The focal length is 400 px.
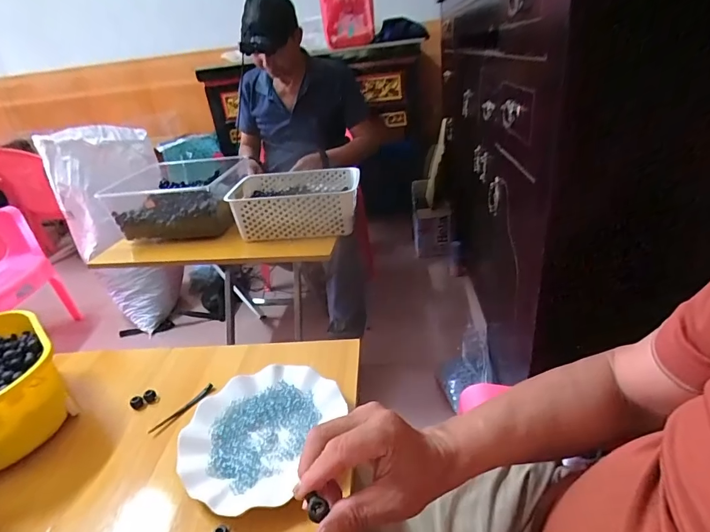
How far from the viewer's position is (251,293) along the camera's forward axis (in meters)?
1.70

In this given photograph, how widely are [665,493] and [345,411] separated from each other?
298mm

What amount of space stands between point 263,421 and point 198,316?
4.030 ft

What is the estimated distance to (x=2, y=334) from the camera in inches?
23.14

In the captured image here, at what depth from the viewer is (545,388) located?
0.40 m

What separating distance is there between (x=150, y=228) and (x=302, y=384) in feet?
2.49

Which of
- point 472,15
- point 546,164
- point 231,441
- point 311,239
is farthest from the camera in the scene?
point 472,15

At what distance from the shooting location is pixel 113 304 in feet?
5.30

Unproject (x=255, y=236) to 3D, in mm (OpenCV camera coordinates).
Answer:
(-239, -72, 974)

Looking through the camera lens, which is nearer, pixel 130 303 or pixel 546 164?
pixel 546 164

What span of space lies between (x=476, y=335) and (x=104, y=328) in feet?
4.64

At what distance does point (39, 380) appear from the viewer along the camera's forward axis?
0.47 m

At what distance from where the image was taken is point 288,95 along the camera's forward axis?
1.54 metres

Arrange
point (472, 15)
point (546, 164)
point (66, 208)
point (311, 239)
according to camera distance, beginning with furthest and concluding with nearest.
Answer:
point (66, 208) > point (472, 15) > point (311, 239) > point (546, 164)

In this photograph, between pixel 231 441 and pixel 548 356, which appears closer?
pixel 231 441

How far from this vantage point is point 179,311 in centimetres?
160.7

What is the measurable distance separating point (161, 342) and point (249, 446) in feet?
4.32

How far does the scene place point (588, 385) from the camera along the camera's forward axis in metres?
0.39

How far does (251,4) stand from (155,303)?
3.667ft

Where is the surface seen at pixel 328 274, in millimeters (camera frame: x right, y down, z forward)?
(-104, 35, 1616)

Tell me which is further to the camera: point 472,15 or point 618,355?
point 472,15

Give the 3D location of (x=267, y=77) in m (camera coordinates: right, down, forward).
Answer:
(-0.312, -0.676, 1.451)

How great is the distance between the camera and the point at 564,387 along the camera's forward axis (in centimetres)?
39.6
